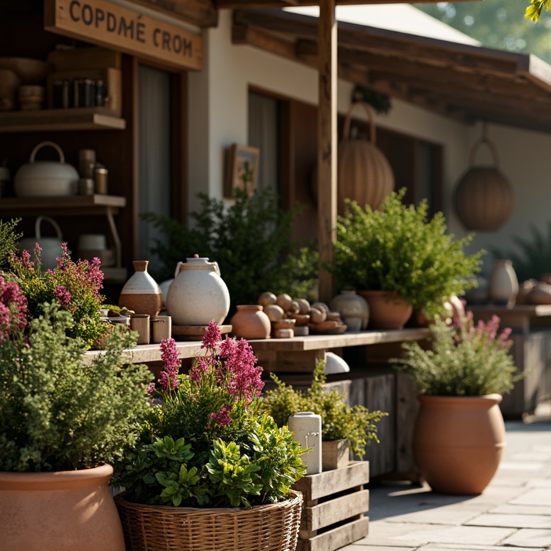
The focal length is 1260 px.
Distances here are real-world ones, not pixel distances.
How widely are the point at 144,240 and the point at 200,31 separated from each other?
4.90ft

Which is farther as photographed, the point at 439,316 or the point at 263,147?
the point at 263,147

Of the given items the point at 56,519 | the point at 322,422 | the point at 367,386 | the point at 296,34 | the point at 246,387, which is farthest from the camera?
the point at 296,34

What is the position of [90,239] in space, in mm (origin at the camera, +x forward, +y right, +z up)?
(7793, -1139, 225)

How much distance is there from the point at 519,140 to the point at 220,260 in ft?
27.6

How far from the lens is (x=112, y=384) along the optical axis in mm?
4089

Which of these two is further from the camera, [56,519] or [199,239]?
[199,239]

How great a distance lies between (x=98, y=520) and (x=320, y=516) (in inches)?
68.0

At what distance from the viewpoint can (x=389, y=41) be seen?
30.9ft

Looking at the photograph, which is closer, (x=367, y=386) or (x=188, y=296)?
(x=188, y=296)

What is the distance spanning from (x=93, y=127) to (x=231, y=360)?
3.51 meters

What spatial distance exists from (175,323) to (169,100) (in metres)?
2.97

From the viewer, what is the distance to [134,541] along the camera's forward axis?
4304 mm

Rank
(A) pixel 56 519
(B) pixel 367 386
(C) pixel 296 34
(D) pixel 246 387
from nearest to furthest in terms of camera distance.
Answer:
(A) pixel 56 519, (D) pixel 246 387, (B) pixel 367 386, (C) pixel 296 34

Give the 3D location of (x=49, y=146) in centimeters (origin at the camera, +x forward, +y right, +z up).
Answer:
(820, -146, 84)

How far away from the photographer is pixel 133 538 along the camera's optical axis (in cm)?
431

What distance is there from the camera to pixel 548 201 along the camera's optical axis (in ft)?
49.3

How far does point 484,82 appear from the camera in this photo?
11164 mm

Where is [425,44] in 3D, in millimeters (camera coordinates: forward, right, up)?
(9332, 1117, 1718)

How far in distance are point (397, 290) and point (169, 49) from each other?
2140 millimetres

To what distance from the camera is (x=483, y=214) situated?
46.5 ft

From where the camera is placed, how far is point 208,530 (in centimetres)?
420

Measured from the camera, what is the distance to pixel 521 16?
4818 cm
